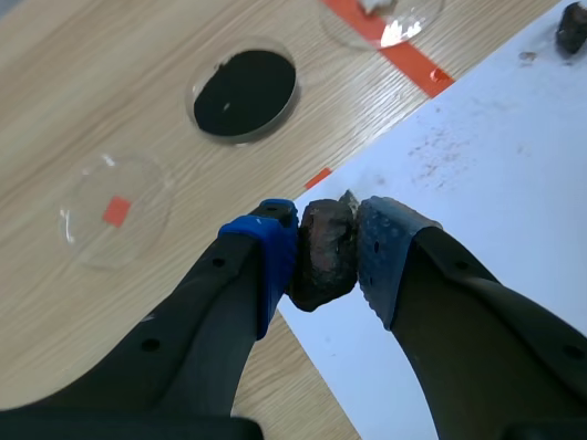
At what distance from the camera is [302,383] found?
24.1cm

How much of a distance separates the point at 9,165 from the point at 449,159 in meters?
0.34

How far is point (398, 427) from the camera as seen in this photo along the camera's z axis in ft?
0.73

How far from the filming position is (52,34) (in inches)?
15.89

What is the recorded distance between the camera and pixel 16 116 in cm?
37.7

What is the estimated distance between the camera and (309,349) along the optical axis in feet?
0.81

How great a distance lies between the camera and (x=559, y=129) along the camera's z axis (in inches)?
9.86

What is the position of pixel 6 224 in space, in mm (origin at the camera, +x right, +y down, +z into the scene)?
(-226, 4, 336)

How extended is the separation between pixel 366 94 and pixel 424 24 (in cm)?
6.6

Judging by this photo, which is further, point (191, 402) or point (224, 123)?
point (224, 123)

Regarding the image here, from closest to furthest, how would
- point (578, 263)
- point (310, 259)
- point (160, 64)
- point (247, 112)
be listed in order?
point (310, 259) → point (578, 263) → point (247, 112) → point (160, 64)

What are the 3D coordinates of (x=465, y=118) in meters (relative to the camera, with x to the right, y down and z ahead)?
(0.106, -0.062, 0.267)

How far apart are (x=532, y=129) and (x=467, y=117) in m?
0.04

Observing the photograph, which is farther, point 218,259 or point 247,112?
point 247,112

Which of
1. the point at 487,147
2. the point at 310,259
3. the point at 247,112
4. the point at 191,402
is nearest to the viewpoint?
the point at 191,402

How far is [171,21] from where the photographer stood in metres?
0.37

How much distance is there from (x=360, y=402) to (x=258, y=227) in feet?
0.52

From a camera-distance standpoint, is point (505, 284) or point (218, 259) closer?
point (218, 259)

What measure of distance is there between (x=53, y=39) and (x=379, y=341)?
0.40m

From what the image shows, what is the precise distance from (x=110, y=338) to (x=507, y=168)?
0.873ft

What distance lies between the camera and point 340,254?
0.406ft

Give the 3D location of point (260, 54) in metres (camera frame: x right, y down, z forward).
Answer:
(-0.025, -0.124, 0.324)

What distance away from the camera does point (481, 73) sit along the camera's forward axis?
27.5 centimetres
